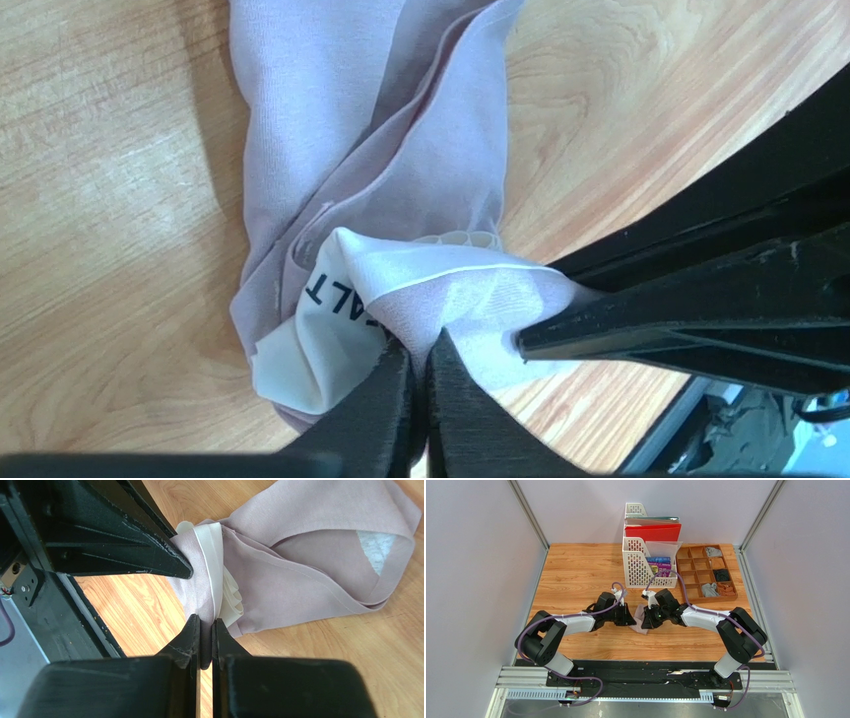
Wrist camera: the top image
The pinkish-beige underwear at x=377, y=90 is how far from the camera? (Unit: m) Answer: It's about 0.167 m away.
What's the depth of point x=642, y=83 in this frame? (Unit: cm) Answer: It's 25.5 cm away.
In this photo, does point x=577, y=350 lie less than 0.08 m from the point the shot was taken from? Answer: No
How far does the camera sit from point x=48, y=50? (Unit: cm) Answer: It's about 12.1 cm away.
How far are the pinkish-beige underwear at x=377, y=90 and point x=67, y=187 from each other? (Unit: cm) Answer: Close to 7.7 cm.
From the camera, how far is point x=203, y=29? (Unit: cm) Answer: 14.0 cm or so.
